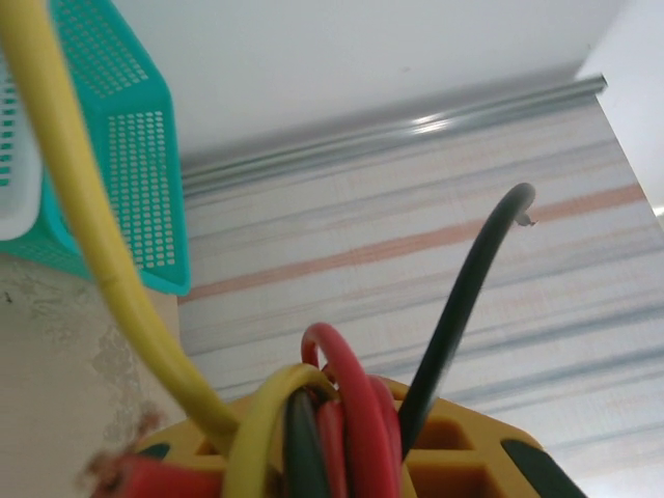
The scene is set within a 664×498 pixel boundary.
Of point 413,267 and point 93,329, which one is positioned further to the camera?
point 413,267

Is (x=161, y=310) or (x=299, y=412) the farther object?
(x=161, y=310)

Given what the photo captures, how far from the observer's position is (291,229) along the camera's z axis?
0.85 m

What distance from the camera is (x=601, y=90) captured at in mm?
864

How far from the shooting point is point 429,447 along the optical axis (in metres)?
0.07

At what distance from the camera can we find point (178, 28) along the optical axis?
0.61 metres

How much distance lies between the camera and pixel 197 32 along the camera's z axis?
0.62m

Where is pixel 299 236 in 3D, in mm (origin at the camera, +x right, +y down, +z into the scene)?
(-59, -22, 840)

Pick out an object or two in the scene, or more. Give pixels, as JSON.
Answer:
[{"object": "cables", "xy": [348, 415]}]

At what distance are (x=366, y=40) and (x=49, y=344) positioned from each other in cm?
66.1

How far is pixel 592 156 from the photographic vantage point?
0.84 meters

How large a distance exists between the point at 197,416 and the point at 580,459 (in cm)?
81.9

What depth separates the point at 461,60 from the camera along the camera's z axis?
815 millimetres

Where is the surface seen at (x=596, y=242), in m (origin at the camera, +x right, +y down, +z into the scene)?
(0.523, -0.008, 0.781)

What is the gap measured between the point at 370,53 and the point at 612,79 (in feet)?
2.15

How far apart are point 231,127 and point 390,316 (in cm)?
51.0

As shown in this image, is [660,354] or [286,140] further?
[286,140]

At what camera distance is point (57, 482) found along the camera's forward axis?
0.39 meters
